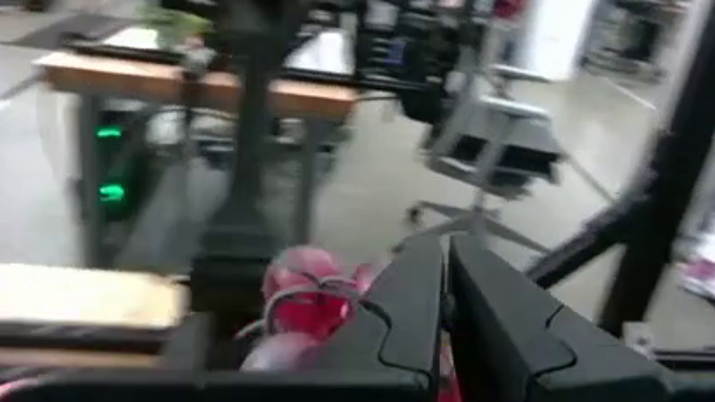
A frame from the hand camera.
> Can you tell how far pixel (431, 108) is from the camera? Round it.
7 ft
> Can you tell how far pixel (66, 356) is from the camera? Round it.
2 ft
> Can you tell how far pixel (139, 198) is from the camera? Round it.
7 ft
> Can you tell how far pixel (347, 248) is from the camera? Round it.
8 ft
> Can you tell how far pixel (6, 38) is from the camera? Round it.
14 ft
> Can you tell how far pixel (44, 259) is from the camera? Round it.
7 ft
